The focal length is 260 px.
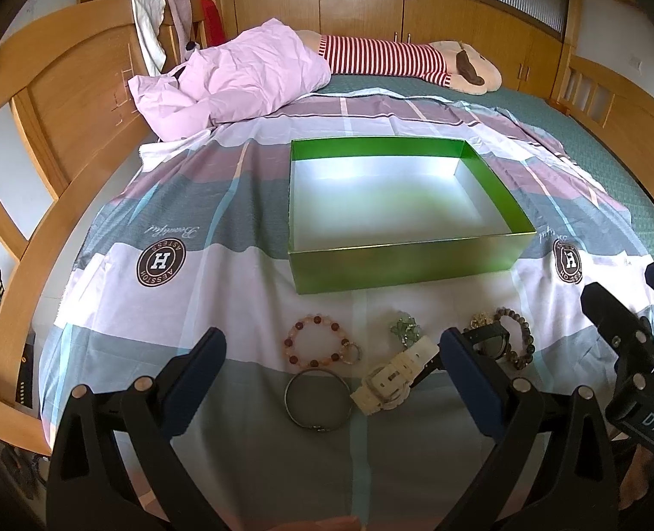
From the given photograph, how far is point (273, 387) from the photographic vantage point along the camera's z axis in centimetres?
21.9

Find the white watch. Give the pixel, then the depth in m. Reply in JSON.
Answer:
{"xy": [390, 379], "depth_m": 0.172}

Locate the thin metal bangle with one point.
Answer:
[318,405]

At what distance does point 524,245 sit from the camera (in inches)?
9.71

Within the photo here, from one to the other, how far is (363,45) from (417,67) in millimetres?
230

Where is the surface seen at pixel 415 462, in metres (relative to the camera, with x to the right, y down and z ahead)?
(0.075, 0.173, 0.173)

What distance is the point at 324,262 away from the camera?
0.767 ft

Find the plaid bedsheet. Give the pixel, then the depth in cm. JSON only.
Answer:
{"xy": [246, 300], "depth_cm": 27.1}

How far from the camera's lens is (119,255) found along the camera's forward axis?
29.1 centimetres

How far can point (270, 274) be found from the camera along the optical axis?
29.3 cm

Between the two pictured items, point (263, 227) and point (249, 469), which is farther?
point (263, 227)

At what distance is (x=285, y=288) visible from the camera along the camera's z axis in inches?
11.14

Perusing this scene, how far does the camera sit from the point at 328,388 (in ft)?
0.720

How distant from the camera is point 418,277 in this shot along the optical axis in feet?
0.895

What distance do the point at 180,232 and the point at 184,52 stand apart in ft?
2.350

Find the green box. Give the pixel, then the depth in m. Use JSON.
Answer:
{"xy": [401, 265], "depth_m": 0.249}

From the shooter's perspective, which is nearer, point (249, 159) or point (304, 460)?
point (304, 460)

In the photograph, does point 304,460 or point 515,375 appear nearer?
point 304,460

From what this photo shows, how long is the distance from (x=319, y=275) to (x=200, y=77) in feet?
1.964

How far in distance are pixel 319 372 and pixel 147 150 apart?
540 millimetres

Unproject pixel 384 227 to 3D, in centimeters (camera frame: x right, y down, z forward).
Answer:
(7.4, -4.9, 33.2)
